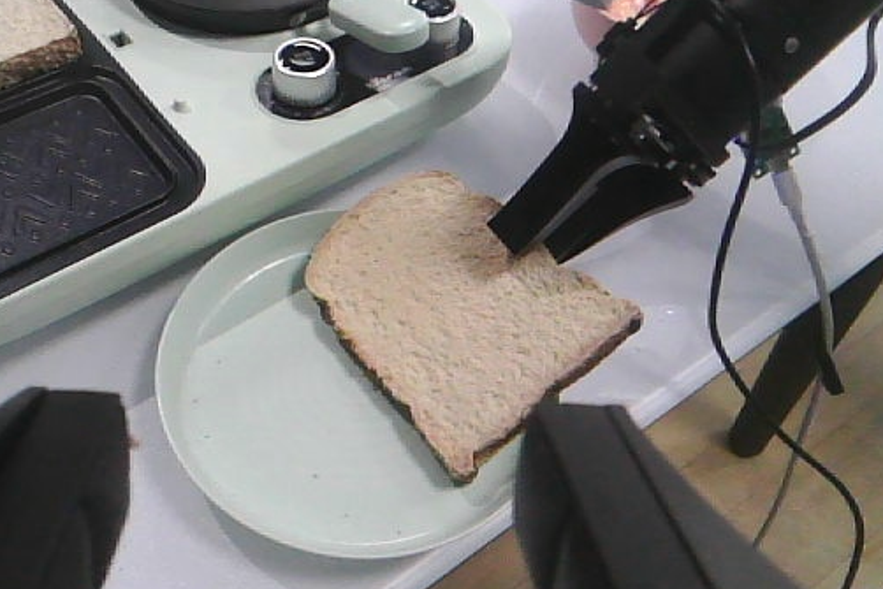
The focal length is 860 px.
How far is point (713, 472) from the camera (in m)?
1.240
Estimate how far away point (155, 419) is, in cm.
39.7
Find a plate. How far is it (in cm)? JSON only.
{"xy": [280, 440], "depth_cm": 38.6}
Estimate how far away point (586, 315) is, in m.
0.379
